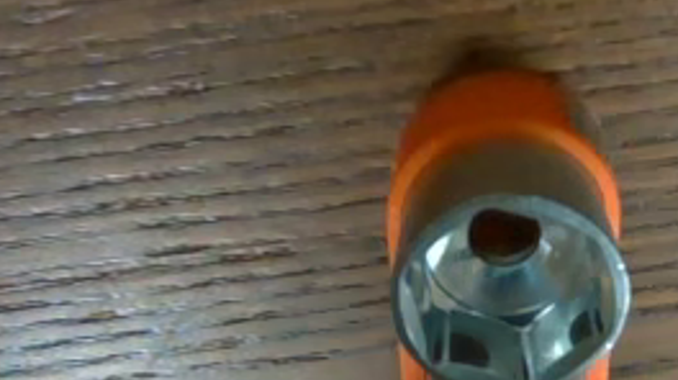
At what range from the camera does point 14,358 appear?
9.1 cm

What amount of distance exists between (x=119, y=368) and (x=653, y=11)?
0.062 metres

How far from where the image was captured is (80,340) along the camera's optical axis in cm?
8.9

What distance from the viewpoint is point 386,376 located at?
0.085 metres

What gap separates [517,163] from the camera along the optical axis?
0.196ft

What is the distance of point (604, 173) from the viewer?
0.065 m

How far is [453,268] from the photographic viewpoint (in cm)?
6.2

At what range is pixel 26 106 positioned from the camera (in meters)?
0.078

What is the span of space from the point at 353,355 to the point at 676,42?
43 millimetres

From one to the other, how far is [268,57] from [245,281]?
22mm

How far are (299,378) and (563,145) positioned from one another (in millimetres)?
39

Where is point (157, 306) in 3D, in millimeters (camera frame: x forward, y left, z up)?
(85, 17, -11)

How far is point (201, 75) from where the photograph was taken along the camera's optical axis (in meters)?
0.074

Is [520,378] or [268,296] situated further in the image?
[268,296]

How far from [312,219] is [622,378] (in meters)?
0.035

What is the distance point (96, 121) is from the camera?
77 millimetres

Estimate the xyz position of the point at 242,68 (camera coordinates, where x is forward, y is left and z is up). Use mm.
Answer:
(73, 7, 10)

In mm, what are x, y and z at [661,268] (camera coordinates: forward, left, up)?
(74, -30, -7)
